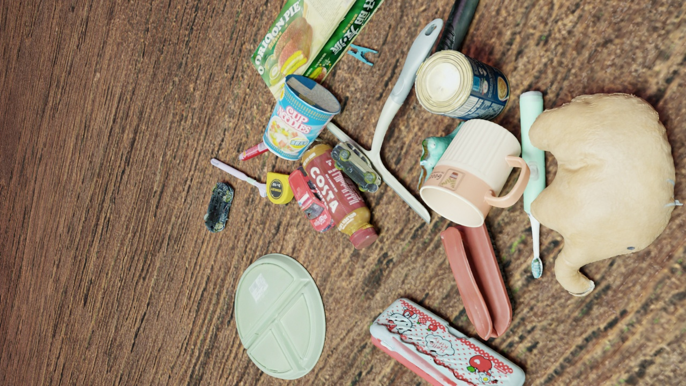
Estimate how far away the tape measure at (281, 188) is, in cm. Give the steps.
Edge pixels: (279, 173), (279, 204)
Real size ≈ 5.6 cm
Size in pixels = 204 - 173 = 31 px
Focal length ≈ 490 px
Depth = focal length × real size / size in pixels = 490 × 5.6 / 31 = 88.5 cm
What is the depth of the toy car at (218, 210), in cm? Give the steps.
Edge pixels: (227, 183), (211, 231)
Real size ≈ 10.2 cm
Size in pixels = √((227 - 211)² + (231 - 183)²) = 51 px
Depth = focal length × real size / size in pixels = 490 × 10.2 / 51 = 98.0 cm
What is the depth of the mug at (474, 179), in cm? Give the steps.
Edge pixels: (510, 132), (451, 221)
Real size ≈ 12.6 cm
Size in pixels = √((510 - 451)² + (221 - 132)²) = 107 px
Depth = focal length × real size / size in pixels = 490 × 12.6 / 107 = 57.7 cm
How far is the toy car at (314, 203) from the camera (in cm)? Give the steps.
Edge pixels: (291, 172), (327, 230)
Real size ≈ 11.4 cm
Size in pixels = √((327 - 291)² + (230 - 172)²) = 68 px
Depth = focal length × real size / size in pixels = 490 × 11.4 / 68 = 82.1 cm
